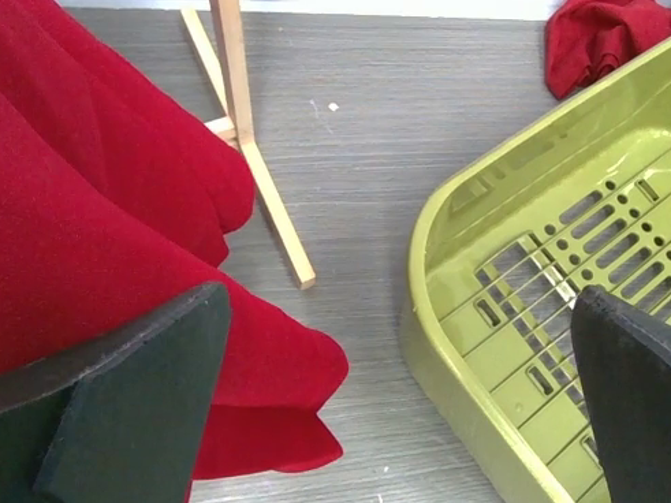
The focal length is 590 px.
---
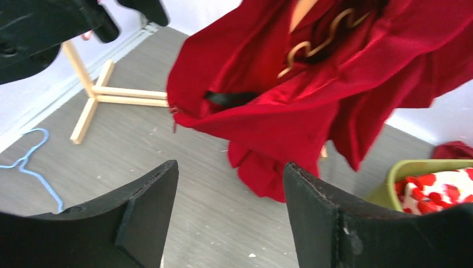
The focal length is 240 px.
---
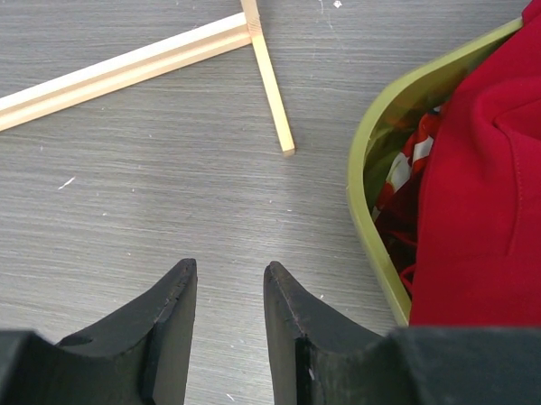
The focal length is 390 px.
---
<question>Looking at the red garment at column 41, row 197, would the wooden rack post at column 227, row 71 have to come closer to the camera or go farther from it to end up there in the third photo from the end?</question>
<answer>closer</answer>
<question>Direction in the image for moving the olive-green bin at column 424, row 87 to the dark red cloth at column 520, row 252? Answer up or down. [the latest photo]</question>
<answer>down</answer>
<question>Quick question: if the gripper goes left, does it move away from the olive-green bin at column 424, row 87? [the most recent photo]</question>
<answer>Yes.</answer>
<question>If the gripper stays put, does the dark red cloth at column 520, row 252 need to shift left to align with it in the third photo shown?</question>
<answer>Yes.</answer>
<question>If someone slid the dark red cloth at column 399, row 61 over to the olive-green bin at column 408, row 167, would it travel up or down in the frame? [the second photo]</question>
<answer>down</answer>
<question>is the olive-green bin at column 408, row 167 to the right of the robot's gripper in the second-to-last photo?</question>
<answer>Yes.</answer>
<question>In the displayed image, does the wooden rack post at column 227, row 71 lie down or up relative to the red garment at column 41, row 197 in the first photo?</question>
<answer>up</answer>
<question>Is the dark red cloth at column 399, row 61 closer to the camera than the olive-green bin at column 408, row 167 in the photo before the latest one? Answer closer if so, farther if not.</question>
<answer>closer</answer>
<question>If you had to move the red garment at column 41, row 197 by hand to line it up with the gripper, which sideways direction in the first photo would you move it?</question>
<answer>right</answer>
